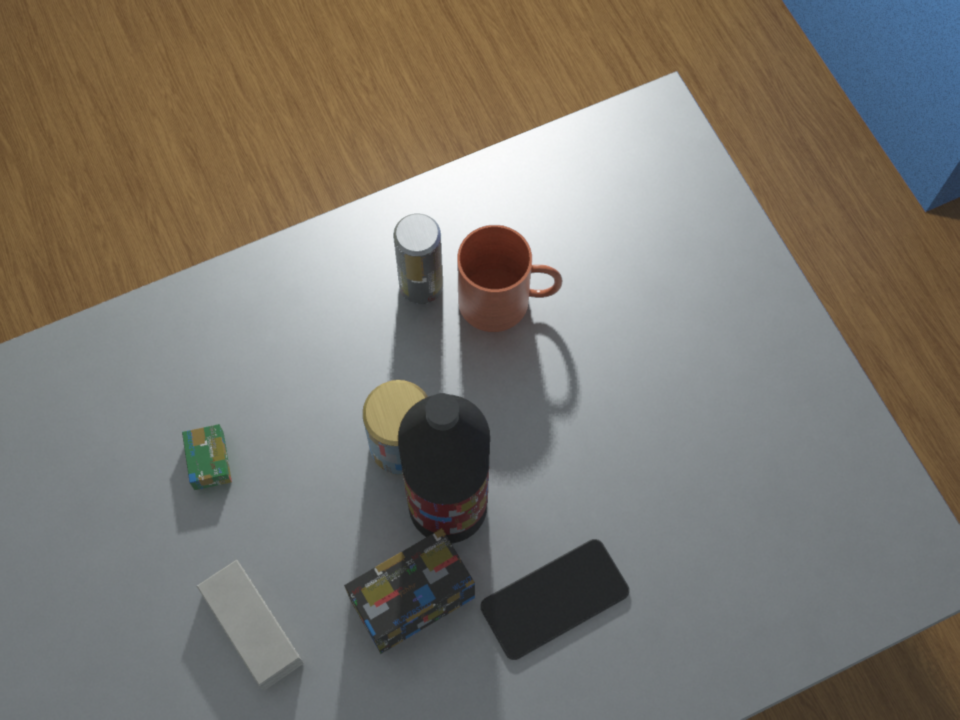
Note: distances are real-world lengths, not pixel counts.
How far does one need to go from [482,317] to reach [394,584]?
33.3 centimetres

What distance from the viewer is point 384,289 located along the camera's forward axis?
1551 millimetres

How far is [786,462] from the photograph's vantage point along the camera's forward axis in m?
1.472

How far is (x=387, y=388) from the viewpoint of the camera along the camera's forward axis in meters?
1.386

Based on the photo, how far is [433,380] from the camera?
150.7 centimetres

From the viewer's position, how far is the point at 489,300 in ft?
4.758

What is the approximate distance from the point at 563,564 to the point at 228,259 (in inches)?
21.31

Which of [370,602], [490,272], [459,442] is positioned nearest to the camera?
[459,442]

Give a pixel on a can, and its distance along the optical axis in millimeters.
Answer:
(419,258), 1429 millimeters

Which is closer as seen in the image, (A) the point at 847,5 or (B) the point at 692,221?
(B) the point at 692,221

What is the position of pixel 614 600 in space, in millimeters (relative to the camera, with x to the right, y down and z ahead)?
(145, 259, 1404)

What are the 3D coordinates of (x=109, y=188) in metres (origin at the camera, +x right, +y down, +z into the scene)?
(-0.663, -0.307, 2.336)

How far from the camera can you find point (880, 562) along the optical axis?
142.9 cm

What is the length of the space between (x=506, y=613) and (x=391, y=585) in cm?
13.9

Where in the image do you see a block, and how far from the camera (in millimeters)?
[250,625], 1363 millimeters

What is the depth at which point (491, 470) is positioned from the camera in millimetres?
1467

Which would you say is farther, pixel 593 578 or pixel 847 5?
pixel 847 5

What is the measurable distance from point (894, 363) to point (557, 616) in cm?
106.4

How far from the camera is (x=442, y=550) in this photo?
4.438ft
